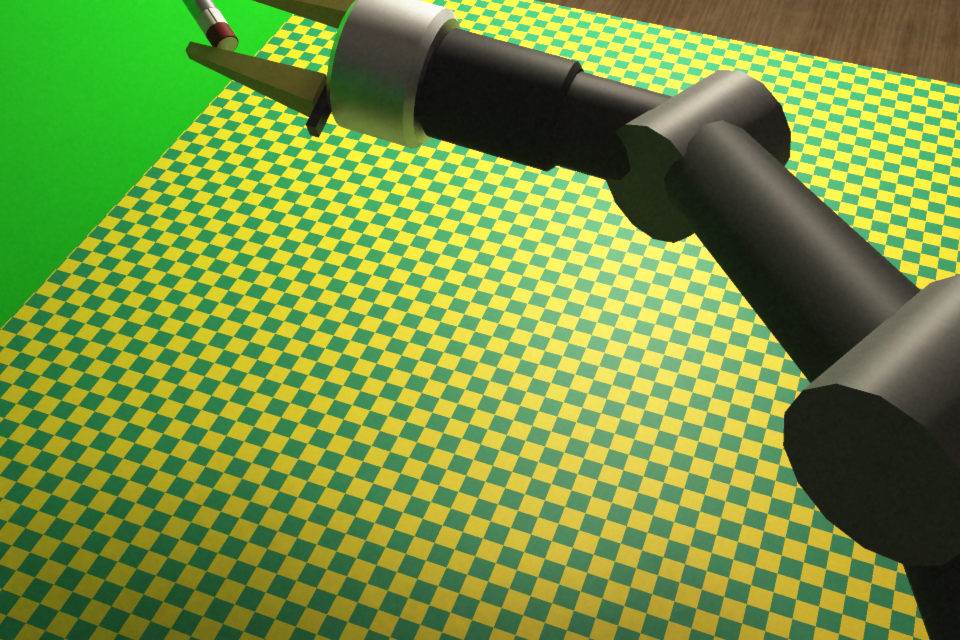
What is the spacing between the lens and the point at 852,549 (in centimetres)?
62.0

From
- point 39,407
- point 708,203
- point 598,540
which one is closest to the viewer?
point 708,203

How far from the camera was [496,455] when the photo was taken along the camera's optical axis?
66.4 cm

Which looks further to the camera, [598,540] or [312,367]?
[312,367]

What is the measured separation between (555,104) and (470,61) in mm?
50

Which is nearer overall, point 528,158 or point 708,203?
point 708,203

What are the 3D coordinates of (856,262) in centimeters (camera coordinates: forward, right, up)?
(39.2, 13.5, 2.1)

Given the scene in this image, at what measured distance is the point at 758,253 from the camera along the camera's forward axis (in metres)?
0.430

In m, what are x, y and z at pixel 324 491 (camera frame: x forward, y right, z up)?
(0.646, -0.092, -0.101)

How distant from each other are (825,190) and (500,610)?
1.423ft

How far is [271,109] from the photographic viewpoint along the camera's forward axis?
0.906 m

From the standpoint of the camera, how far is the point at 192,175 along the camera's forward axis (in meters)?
0.847

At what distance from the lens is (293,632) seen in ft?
1.916

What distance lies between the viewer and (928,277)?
0.771m

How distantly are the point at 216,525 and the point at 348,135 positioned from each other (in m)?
0.370

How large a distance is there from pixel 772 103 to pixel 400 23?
193 millimetres

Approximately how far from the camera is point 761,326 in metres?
0.738

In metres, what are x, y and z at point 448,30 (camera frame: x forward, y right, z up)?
(0.582, -0.017, 0.154)

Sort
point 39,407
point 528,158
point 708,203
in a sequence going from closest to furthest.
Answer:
point 708,203 → point 528,158 → point 39,407

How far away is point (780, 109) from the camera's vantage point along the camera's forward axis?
21.74 inches

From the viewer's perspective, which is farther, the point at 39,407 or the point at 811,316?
the point at 39,407

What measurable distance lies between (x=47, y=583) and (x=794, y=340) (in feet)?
1.416

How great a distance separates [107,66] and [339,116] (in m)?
0.270
